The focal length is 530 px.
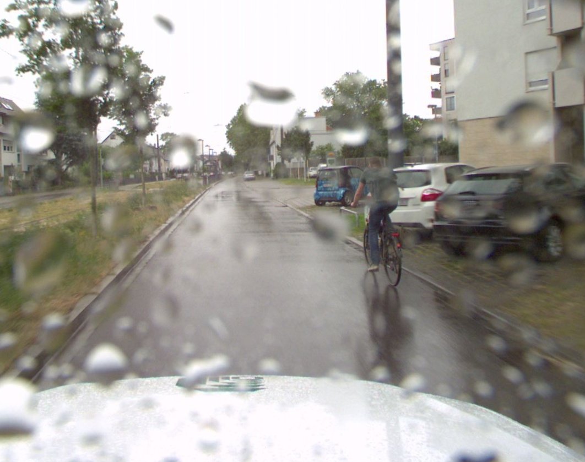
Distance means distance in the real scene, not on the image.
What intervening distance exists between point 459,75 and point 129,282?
21083 mm

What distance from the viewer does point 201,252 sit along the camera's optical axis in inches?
389

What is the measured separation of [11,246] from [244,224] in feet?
29.9

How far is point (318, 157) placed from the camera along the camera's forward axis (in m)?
80.1

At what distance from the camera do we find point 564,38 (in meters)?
20.7

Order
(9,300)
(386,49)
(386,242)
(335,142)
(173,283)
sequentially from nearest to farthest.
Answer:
(9,300), (173,283), (386,242), (386,49), (335,142)

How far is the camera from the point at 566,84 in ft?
66.0

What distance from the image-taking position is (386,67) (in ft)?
49.4

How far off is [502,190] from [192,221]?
31.6ft

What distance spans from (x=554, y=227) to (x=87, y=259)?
7004 mm

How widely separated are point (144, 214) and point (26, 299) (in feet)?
31.5

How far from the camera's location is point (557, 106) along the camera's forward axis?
20.5 meters

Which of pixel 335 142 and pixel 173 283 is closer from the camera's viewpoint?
pixel 173 283

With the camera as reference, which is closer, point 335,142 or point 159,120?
point 159,120

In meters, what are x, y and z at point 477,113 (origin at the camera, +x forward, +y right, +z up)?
(24.06, 7.68, 5.06)

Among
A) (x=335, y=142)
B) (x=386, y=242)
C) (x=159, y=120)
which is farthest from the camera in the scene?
(x=335, y=142)

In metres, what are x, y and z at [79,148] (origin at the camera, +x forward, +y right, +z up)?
(61.44, -26.26, 9.82)

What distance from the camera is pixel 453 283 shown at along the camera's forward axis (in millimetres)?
7423

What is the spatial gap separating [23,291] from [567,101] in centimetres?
2010

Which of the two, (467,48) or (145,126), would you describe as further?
(467,48)

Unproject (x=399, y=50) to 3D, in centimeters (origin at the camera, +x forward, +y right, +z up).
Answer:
(1506, 283, 499)

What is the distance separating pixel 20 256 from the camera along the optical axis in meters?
6.38

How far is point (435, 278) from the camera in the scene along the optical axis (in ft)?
24.1
